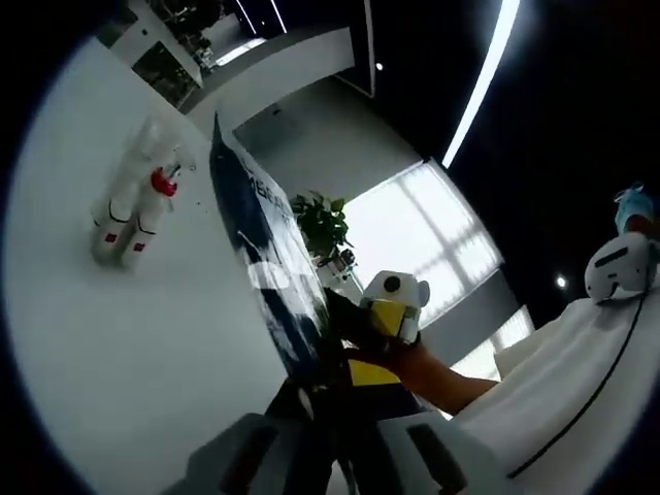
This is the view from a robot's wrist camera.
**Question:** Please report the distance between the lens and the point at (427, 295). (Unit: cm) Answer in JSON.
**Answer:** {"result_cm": 28.4}

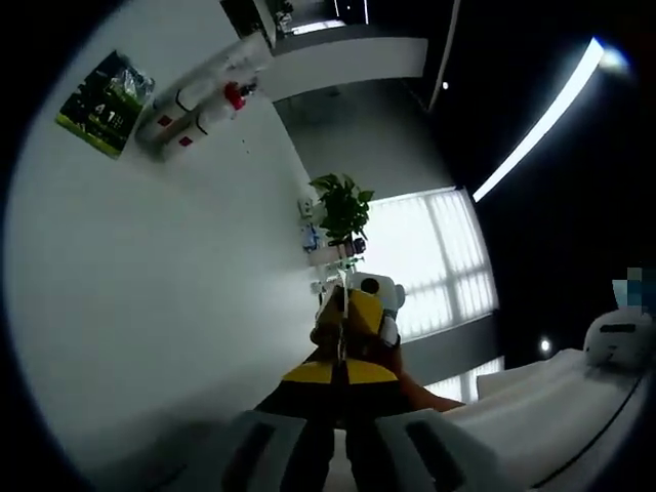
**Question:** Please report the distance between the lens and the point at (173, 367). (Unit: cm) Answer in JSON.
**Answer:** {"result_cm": 16.4}

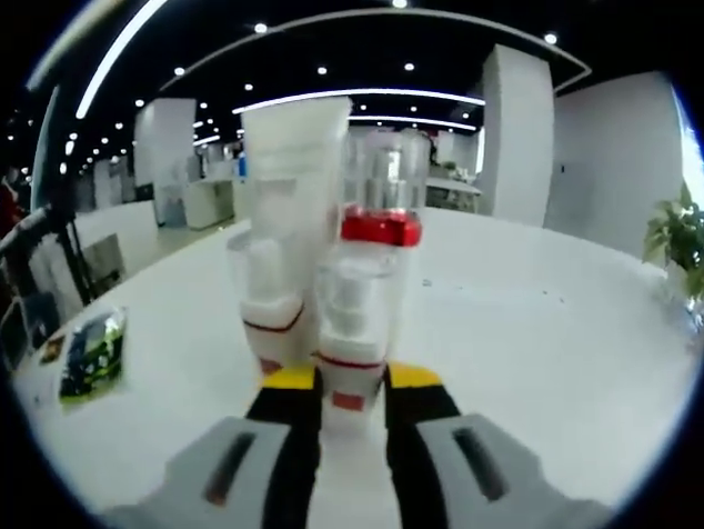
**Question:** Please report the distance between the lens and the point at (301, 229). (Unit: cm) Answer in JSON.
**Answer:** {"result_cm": 11.0}

